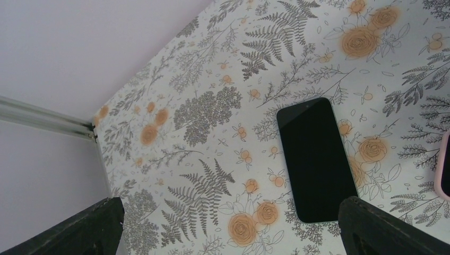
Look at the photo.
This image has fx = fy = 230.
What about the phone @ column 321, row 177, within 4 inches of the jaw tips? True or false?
false
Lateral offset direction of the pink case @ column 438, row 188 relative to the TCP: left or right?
Measured against the claw, the pink case lies right.
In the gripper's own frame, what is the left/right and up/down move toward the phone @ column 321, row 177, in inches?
The alignment correction needed for the phone @ column 321, row 177 in the end effector's frame is 4.3 inches right and 3.8 inches down.
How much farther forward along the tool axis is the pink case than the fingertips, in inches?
The forward distance from the fingertips along the gripper's pointing direction to the pink case is 4.3 inches.
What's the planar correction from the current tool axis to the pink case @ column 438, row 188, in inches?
The sideways and vertical offset from the gripper's axis to the pink case @ column 438, row 188 is 8.1 inches right and 3.1 inches down.
